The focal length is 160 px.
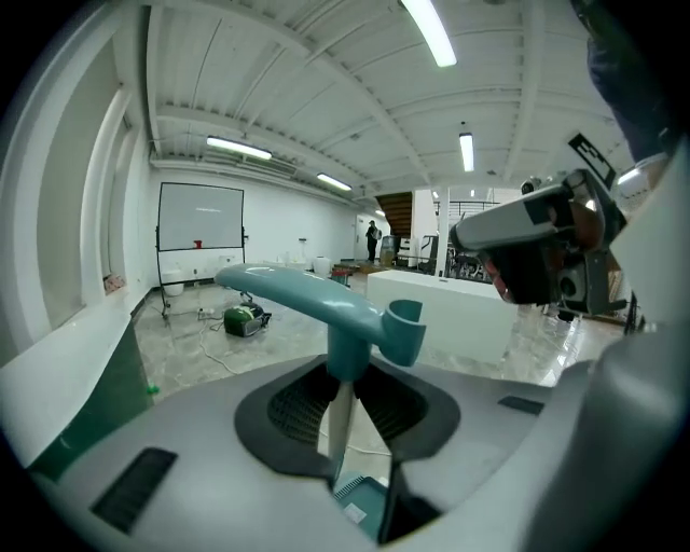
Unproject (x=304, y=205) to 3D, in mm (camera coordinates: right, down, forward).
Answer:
(-1259, -2230, 4896)

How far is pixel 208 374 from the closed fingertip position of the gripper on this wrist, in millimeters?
1430

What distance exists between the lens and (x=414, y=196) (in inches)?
176.74

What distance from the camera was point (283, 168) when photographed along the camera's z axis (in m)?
3.47

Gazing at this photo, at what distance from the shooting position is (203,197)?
69.23 inches

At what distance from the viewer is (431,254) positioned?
448.9 centimetres

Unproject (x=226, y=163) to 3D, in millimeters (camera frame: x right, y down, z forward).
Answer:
(-2595, -2483, 2727)

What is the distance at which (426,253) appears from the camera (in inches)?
185.91

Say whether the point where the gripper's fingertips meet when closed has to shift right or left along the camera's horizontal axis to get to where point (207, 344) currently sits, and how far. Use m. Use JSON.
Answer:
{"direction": "left", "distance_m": 1.297}

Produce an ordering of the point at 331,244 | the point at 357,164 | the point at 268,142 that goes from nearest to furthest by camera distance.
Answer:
1. the point at 268,142
2. the point at 357,164
3. the point at 331,244

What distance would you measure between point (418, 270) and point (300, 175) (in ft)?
14.96

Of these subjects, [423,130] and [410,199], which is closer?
[423,130]

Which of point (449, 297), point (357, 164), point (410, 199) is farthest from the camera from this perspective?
point (410, 199)

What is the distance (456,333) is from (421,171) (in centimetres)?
368.2

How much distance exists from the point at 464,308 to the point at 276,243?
14.945 ft

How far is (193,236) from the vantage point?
1.77 meters

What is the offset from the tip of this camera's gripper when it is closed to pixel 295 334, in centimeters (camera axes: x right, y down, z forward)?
(-50.6, 56.8, 148.7)

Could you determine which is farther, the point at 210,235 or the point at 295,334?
the point at 210,235

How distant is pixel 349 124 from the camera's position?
86.36 inches

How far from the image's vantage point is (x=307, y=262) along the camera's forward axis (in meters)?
5.39

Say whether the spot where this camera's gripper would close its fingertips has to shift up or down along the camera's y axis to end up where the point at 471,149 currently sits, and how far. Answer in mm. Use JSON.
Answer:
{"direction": "up", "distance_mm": 2106}

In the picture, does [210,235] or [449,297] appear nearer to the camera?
[449,297]

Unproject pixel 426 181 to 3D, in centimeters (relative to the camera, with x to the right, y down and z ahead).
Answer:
(220.1, -249.9, 373.5)

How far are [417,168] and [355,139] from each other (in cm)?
159.5

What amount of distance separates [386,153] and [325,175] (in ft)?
4.98

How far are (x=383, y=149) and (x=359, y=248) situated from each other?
4.64 m

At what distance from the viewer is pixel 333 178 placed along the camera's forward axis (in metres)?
3.76
